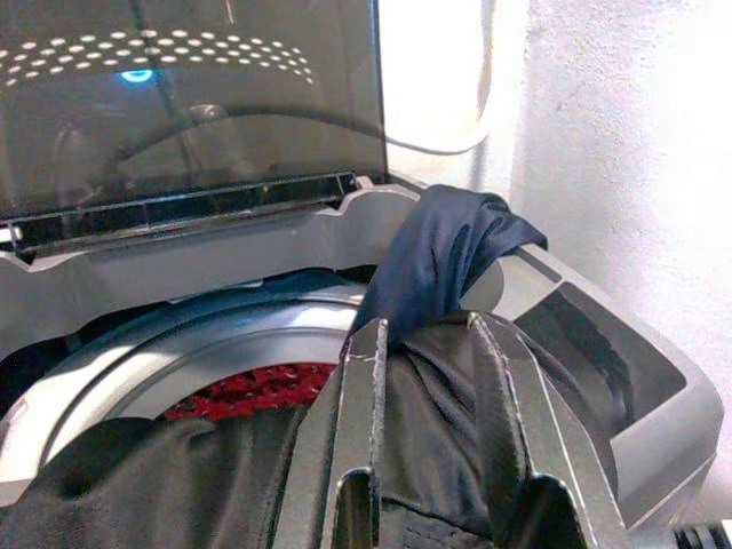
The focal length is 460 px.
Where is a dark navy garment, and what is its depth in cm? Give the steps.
Pixel: (455, 231)
Endpoints: (360, 307), (506, 204)
Size in pixels = √((506 − 360)² + (307 − 204)²) = 179 px
True size ≈ 16.9 cm
Depth = focal length × true size ÷ size in pixels = 460 × 16.9 ÷ 179 = 43.4 cm
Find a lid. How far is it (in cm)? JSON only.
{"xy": [153, 114], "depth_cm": 43.2}
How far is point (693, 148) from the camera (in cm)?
57.6
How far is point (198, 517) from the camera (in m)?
0.166
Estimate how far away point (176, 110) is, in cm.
43.9
